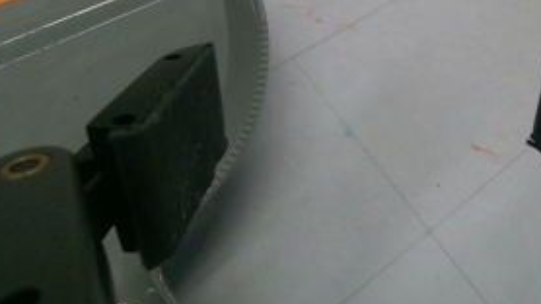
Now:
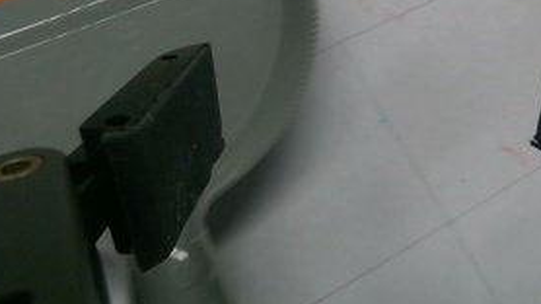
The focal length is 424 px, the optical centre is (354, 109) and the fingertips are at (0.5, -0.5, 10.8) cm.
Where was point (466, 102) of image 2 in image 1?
[429, 105]
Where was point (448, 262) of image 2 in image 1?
[434, 273]
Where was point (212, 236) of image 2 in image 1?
[170, 287]
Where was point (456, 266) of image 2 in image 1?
[442, 276]
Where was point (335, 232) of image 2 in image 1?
[310, 259]
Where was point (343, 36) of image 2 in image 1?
[295, 50]
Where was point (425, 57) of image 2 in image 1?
[382, 64]
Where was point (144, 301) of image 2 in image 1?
out of view
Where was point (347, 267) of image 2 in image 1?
[328, 296]
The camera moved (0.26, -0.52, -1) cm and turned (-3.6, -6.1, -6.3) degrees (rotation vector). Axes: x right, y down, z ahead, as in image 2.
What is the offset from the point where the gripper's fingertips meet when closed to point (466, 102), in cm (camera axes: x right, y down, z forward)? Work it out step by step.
Same point in image 1: (429, 105)
Lens distortion: small
Corrected for the turn = (429, 105) rotated by (3.6, 6.1, 6.3) degrees = (478, 89)
Shift in y = 89 - 102 = -13 px
Pixels from centre = 89 - 109 = -20 px
Depth = (focal length * move down - pixels from centre * move ahead) / shift = (424 * (-0.52) - (-20) * (-1)) / (-13) = (-220.48 - 20) / (-13) = -240.48 / (-13) = 18.5 cm
Right of the camera = (x - centre x) * depth / focal length = (466 - 354) * 18.5 / 424 = 4.9 cm
Down from the camera = (y - centre y) * depth / focal length = (102 - 109) * 18.5 / 424 = -0.3 cm
Offset = (right, down, depth) - fingertips = (4.9, -0.3, 18.5) - (0.5, -0.5, 10.8) = (4.4, 0.2, 7.7) cm
Is that point where the fingertips would close? no
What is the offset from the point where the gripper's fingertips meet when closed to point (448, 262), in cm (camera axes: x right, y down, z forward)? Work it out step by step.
Same point in image 1: (434, 273)
Lens distortion: small
Corrected for the turn = (434, 273) rotated by (3.6, 6.1, 6.3) degrees = (462, 257)
Shift in x = 462 - 448 = 14 px
Pixels from centre = 462 - 354 = 108 px
Depth = (focal length * move right - pixels from centre * move ahead) / shift = (424 * 0.26 - 108 * (-1)) / 14 = (110.24 - (-108)) / 14 = 218.24 / 14 = 15.6 cm
Right of the camera = (x - centre x) * depth / focal length = (448 - 354) * 15.6 / 424 = 3.5 cm
Down from the camera = (y - centre y) * depth / focal length = (262 - 109) * 15.6 / 424 = 5.6 cm
Offset = (right, down, depth) - fingertips = (3.5, 5.6, 15.6) - (0.5, -0.5, 10.8) = (3.0, 6.1, 4.8) cm
Is that point where the fingertips would close? no
